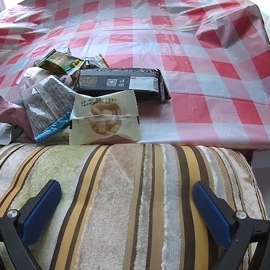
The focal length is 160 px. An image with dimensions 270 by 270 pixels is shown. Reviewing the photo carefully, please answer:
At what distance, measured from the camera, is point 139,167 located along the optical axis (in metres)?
0.122

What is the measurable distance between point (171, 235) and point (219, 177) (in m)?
0.069

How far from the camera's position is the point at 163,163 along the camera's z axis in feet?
0.415

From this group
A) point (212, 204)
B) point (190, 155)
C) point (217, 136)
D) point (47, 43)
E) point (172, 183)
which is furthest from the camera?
point (47, 43)

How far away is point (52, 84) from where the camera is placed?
175mm

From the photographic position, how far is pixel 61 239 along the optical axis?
72 millimetres

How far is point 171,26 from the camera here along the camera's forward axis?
1.137 feet

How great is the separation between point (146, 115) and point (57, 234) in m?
0.171

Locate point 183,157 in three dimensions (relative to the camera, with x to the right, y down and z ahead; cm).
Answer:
(4.5, 2.1, 13.6)

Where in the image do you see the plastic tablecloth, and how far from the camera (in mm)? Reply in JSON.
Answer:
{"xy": [149, 31], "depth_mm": 336}

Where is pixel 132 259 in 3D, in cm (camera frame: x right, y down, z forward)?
(0.0, 7.0, 6.6)

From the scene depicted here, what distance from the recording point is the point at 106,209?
0.092 m

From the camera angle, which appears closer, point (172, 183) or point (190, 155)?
point (172, 183)

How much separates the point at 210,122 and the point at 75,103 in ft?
0.587

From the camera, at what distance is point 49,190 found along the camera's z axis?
86 millimetres

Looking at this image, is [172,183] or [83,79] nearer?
[172,183]

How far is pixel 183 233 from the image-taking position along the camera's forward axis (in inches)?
3.17

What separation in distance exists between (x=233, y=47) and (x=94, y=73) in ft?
1.078
